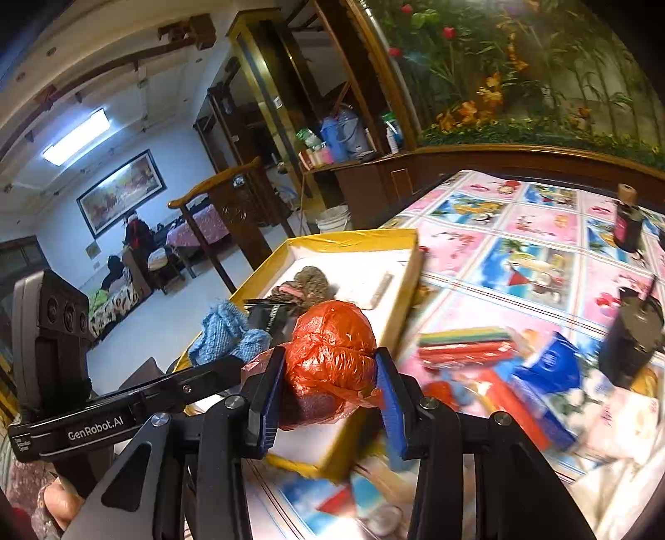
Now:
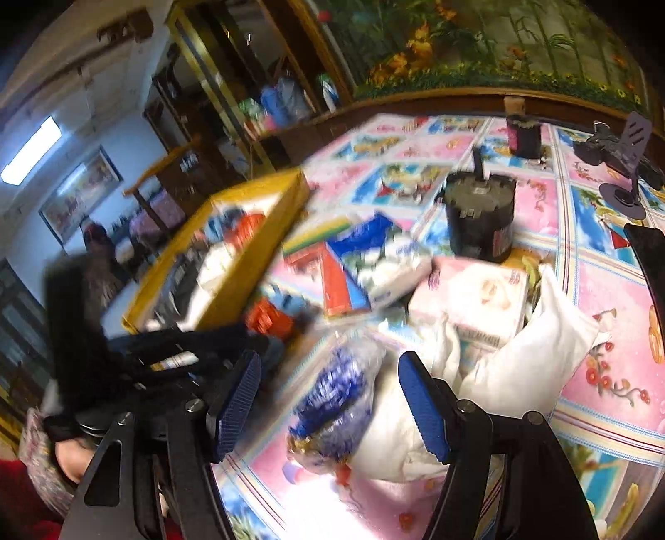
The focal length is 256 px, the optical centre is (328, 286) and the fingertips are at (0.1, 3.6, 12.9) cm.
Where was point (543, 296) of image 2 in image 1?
out of view
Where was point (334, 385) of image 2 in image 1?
out of view
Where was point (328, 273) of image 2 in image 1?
[510, 400]
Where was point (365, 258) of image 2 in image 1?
[571, 400]
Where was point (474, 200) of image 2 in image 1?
[640, 328]
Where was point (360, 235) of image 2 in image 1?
[551, 364]
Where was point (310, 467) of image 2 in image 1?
out of view
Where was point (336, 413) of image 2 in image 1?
out of view
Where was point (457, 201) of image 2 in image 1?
[631, 332]
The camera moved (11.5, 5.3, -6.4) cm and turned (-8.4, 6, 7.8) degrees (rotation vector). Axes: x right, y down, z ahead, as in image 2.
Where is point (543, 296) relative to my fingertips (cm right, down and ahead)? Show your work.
Match in image 1: out of view, so can't triangulate
Depth by eye ~ 11.2 cm
Right of the camera ~ 12.8 cm
Down from the camera ~ 0.6 cm
From the fingertips = (right, down, depth) - fingertips = (12.8, 0.6, 11.2) - (0.1, 3.6, 12.9) = (12.7, -3.0, -1.7) cm
Between the fingers? no
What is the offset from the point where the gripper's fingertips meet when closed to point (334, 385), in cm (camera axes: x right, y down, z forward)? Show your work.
Match in image 1: out of view, so can't triangulate
Depth by eye ~ 12.5 cm
Right of the camera ~ 0.3 cm
Down from the camera ~ 5.1 cm
From the fingertips = (right, down, depth) - fingertips = (0.3, 5.1, 12.5) - (0.1, 3.6, 12.9) = (0.2, 1.5, -0.4) cm
Between the fingers? maybe
